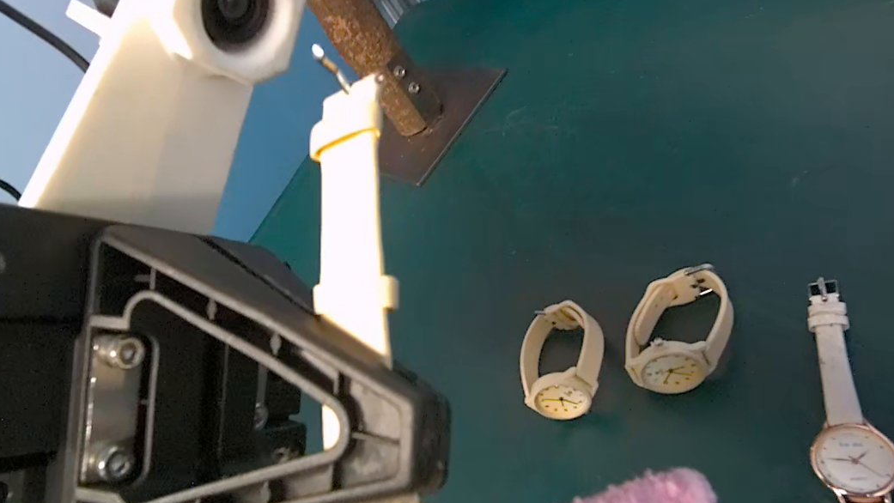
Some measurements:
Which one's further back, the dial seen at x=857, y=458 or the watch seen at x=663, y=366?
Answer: The watch
